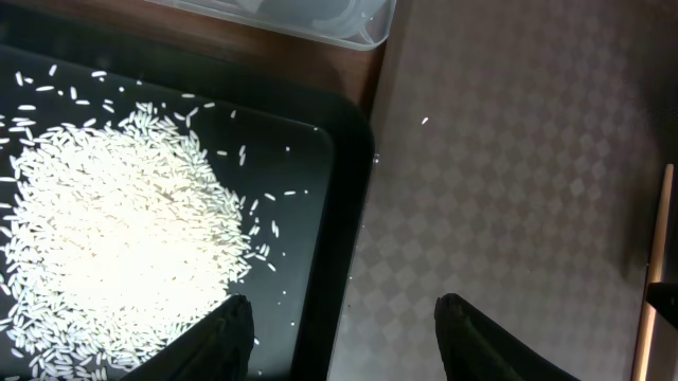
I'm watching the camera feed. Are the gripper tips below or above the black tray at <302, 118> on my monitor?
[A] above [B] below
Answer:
[B] below
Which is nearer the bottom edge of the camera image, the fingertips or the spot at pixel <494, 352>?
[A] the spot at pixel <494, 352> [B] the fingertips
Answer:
[A] the spot at pixel <494, 352>
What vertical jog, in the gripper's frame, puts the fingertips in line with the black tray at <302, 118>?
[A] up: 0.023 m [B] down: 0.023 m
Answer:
[A] up: 0.023 m
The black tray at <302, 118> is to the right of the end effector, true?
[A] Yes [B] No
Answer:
[B] No
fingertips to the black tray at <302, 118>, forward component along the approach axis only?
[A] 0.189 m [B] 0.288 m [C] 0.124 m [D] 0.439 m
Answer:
[C] 0.124 m
